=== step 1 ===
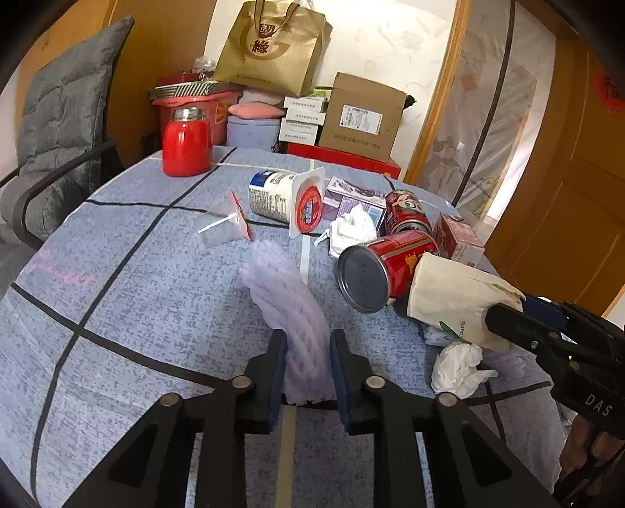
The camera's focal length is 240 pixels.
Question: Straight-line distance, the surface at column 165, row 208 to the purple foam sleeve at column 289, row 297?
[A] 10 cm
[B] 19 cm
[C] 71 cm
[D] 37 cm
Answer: B

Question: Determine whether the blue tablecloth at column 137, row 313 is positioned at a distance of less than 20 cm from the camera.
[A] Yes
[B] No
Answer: A

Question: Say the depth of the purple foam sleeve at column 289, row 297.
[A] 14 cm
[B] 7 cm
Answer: A

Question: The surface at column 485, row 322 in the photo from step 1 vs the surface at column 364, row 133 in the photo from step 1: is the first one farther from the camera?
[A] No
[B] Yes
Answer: A

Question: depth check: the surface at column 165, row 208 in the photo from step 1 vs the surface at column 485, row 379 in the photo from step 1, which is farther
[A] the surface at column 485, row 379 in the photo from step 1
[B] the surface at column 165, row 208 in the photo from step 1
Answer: B

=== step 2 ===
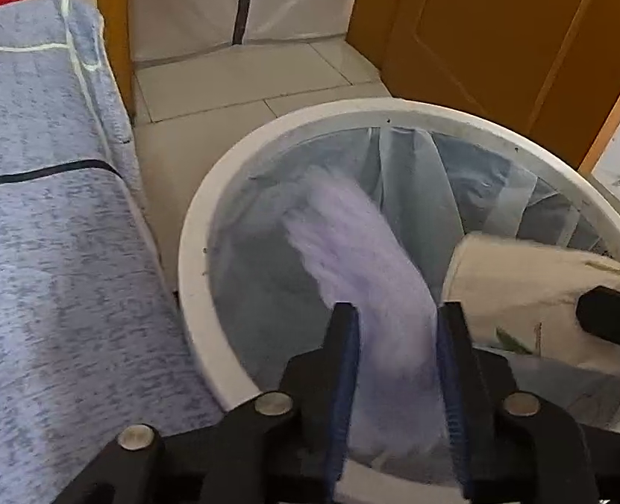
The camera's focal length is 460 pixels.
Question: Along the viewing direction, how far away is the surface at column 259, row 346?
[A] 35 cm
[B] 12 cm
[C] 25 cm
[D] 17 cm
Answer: C

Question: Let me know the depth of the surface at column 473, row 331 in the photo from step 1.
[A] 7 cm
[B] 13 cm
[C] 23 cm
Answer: B

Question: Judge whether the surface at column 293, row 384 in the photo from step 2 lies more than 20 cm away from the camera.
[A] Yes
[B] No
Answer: B

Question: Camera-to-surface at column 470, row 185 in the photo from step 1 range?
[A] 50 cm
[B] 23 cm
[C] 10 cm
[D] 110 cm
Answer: D

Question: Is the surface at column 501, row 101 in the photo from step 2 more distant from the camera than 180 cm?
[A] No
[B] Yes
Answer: A

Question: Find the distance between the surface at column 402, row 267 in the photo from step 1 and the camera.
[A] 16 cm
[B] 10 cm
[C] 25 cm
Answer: A

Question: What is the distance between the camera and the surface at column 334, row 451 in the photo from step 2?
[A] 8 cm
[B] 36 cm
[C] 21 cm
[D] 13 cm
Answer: A

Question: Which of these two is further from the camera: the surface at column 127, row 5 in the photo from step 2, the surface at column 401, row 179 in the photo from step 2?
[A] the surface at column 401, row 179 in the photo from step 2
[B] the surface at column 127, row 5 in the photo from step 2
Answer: B

